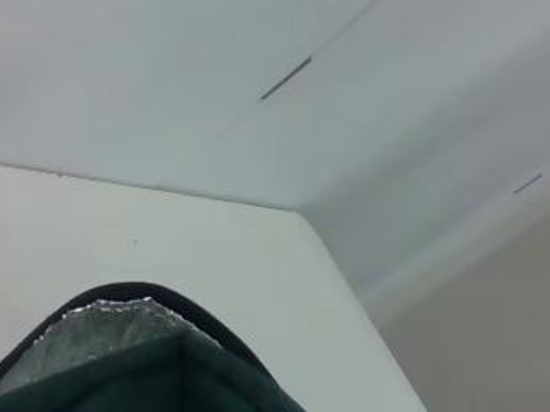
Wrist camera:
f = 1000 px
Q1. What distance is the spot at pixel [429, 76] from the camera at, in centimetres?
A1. 78 cm

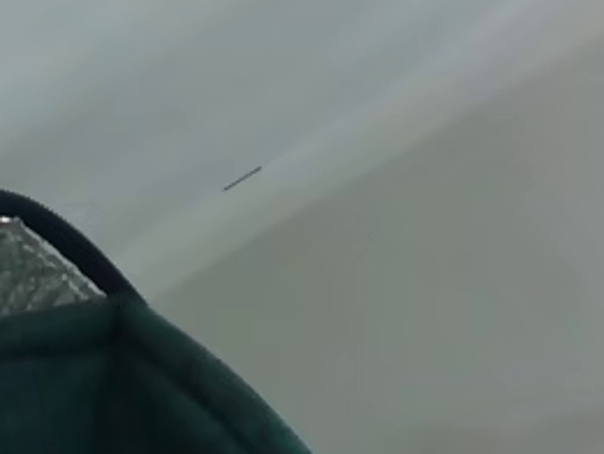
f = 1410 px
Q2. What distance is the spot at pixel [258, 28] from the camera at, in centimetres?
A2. 90 cm

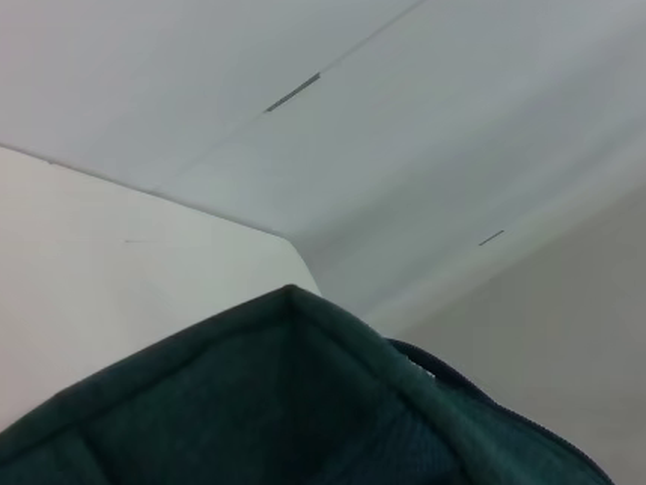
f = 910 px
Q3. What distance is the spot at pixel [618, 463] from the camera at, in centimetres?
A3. 138 cm

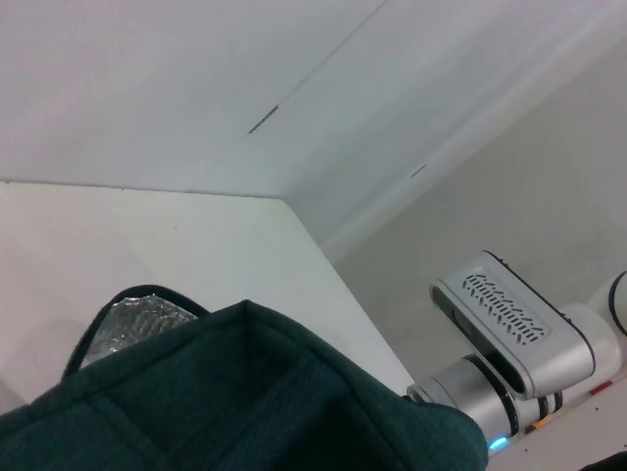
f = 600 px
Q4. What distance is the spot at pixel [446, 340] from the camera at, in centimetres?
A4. 149 cm

